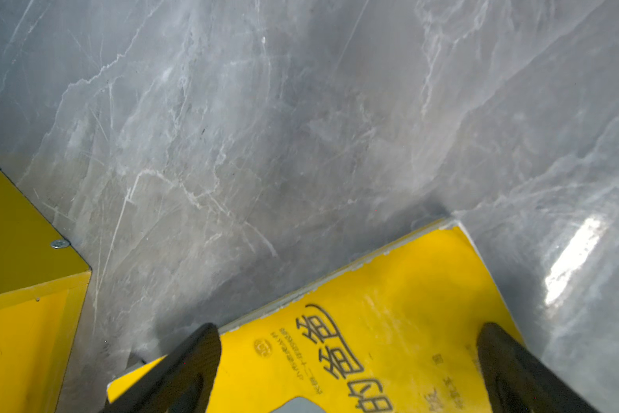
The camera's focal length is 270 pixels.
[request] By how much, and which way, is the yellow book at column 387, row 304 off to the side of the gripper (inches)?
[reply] Right by 0.7 inches
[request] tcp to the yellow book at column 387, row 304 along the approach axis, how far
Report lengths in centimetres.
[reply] 1.1 centimetres
